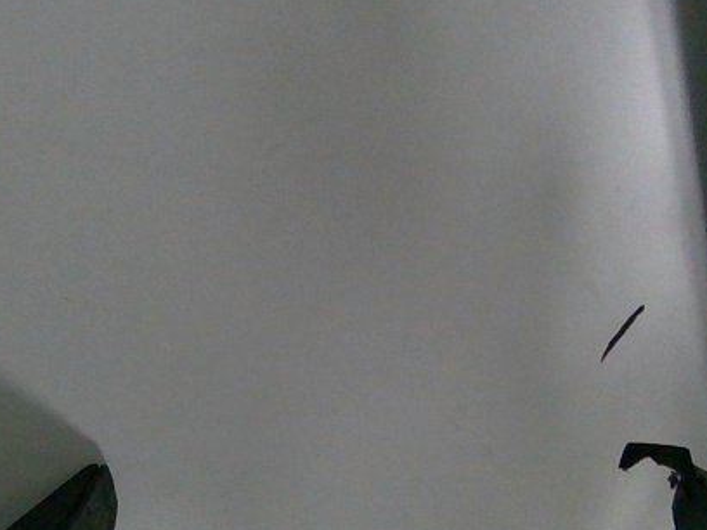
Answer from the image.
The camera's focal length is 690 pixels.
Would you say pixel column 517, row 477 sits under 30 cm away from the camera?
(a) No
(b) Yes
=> (b)
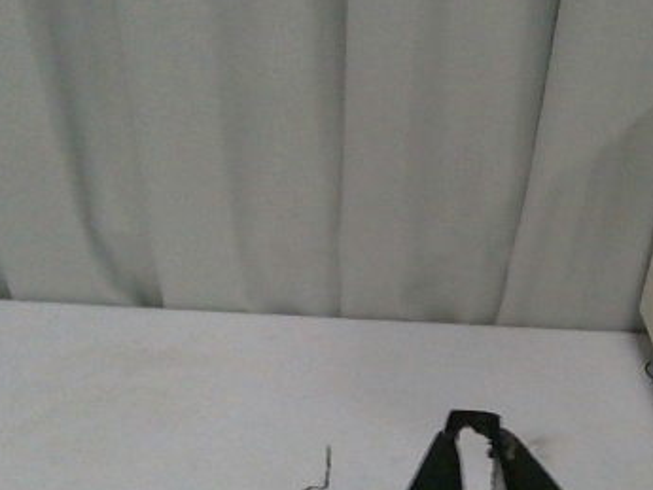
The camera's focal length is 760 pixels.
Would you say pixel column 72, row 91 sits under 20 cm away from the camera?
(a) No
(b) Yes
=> (a)
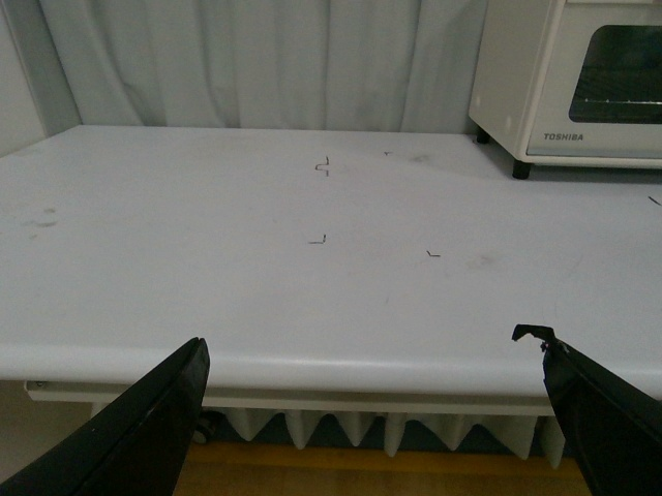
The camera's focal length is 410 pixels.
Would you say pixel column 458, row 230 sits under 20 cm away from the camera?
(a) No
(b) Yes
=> (a)
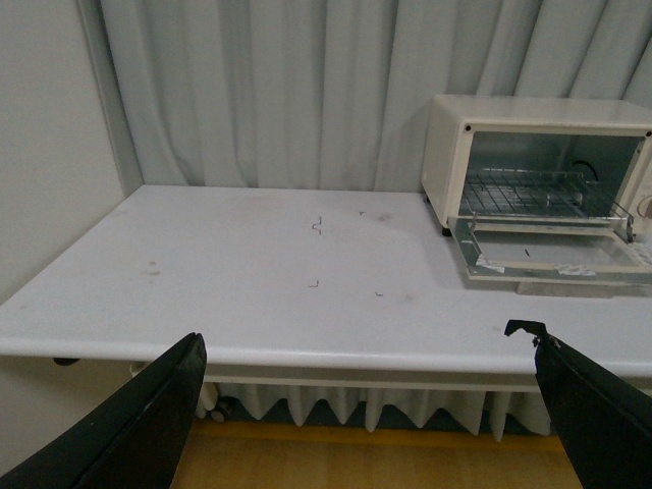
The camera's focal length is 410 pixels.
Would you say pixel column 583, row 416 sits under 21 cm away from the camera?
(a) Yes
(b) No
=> (a)
